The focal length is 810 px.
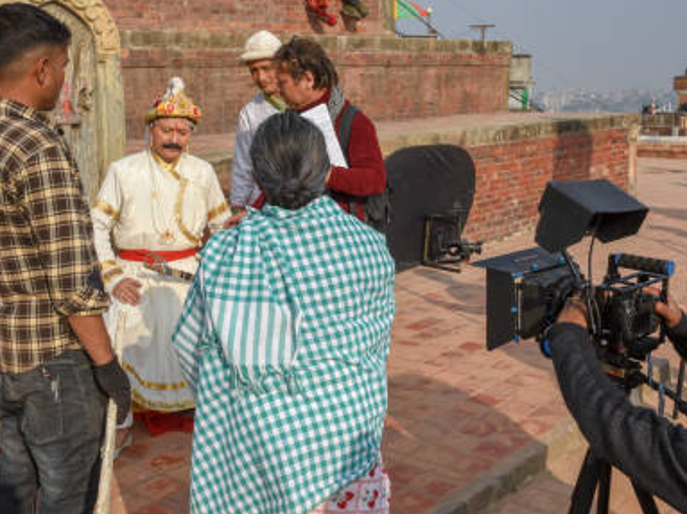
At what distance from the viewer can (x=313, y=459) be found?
2.11m

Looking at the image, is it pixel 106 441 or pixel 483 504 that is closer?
pixel 106 441

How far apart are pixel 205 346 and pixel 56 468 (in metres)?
0.69

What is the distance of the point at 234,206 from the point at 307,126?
239 cm

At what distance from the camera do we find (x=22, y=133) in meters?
2.26

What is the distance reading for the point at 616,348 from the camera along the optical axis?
2178mm

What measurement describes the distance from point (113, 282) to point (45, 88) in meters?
1.73

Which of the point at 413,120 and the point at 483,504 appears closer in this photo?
the point at 483,504

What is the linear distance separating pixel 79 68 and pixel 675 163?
17699 mm

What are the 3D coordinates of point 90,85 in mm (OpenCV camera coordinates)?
(-1668, -1137, 5382)

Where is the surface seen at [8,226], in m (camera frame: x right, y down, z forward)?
(-0.95, -0.09, 2.31)

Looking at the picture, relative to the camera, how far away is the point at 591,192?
2405mm

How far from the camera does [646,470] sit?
1.66 meters

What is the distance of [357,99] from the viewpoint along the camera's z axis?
11.1 metres

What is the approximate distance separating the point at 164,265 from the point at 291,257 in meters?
2.24

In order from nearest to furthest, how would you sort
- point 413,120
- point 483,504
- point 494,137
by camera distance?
point 483,504, point 494,137, point 413,120

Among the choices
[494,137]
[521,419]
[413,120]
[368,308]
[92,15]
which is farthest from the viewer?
[413,120]

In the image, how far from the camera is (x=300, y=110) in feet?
12.0

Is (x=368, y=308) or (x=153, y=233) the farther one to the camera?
(x=153, y=233)

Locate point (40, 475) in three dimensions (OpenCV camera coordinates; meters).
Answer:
(-0.93, 0.67, 2.50)

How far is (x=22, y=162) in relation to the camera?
2236 mm

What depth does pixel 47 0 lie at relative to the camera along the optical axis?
5.05 metres

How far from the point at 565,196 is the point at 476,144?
6.77 metres
